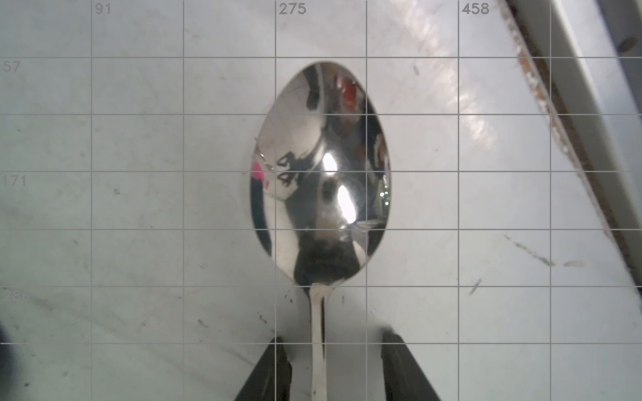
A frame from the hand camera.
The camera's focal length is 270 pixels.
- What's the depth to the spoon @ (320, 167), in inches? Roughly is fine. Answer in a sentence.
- The spoon @ (320, 167) sits about 3 inches away.
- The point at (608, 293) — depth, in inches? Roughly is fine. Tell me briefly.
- Looks like 4 inches.
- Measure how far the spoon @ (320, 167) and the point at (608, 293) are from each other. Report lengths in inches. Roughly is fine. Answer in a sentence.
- I'd say 4 inches.
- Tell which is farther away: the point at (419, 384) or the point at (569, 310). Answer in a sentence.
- The point at (569, 310) is more distant.
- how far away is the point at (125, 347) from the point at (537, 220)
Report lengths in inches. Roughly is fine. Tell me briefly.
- About 6 inches, straight-line.
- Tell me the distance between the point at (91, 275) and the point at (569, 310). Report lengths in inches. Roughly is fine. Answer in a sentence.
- My estimate is 6 inches.
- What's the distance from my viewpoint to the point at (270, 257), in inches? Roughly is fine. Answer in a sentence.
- Its depth is about 3 inches.
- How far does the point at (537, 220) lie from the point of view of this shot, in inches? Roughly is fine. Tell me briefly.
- 3 inches from the camera.
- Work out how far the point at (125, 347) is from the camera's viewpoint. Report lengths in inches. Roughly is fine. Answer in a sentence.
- It's about 4 inches away.
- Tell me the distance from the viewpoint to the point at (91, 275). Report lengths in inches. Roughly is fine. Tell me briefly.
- Approximately 4 inches.
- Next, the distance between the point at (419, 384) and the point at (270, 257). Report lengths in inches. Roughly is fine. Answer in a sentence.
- They're about 2 inches apart.
